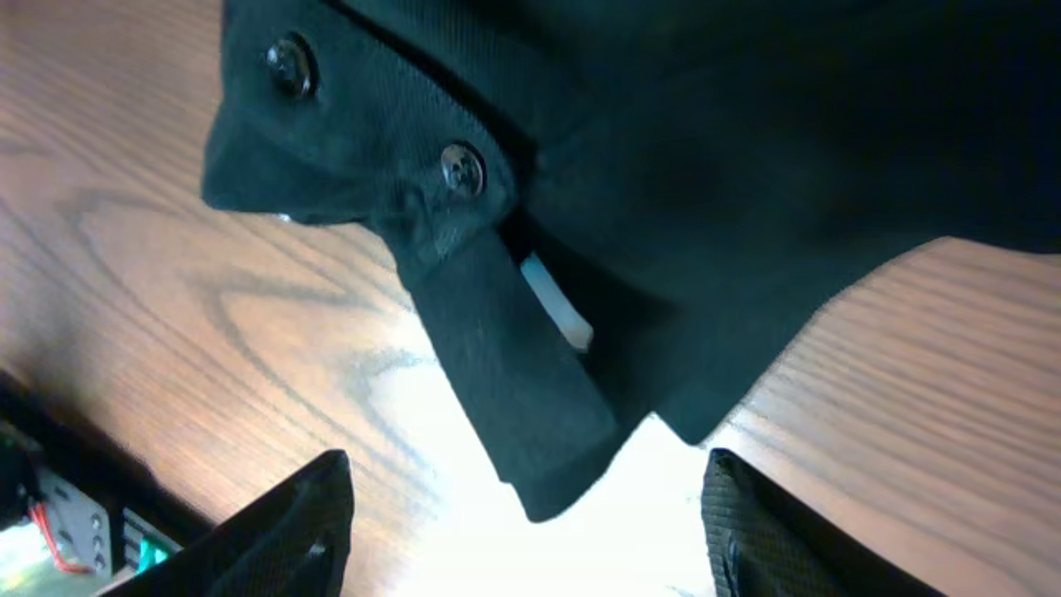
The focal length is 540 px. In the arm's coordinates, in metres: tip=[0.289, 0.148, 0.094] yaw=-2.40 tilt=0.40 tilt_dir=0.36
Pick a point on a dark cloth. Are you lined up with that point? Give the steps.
Dark cloth: pixel (731, 146)
Spot straight below the gripper: (591, 390)
Offset right in the picture: about 0.026 m
Offset up in the picture: about 0.058 m
Picture right, in the arm's axes = (cos(yaw), sin(yaw)) = (cos(-2.40), sin(-2.40)) = (-0.737, -0.675)
Picture up, in the arm's axes = (-sin(yaw), cos(yaw)) = (0.675, -0.737)
Move = offset right * picture right + offset up * picture up = 0.026 * (-0.737, -0.675) + 0.058 * (0.675, -0.737) = (0.020, -0.060) m
Goal = tip + move = (0.289, 0.148) + (0.020, -0.060) = (0.309, 0.088) m
Length of the move = sqrt(0.020^2 + (-0.060)^2) = 0.063 m
Lined up (within 0.02 m)? 0.063 >= 0.02, so no
